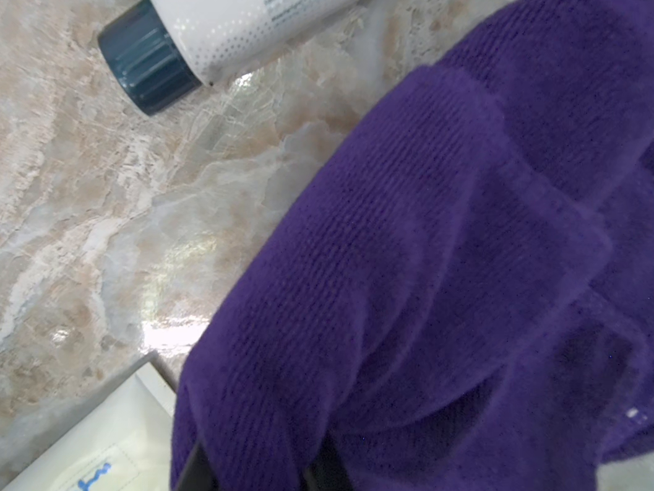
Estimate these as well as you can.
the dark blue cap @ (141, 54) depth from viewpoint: 0.113 m
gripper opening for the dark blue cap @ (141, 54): 0.019 m
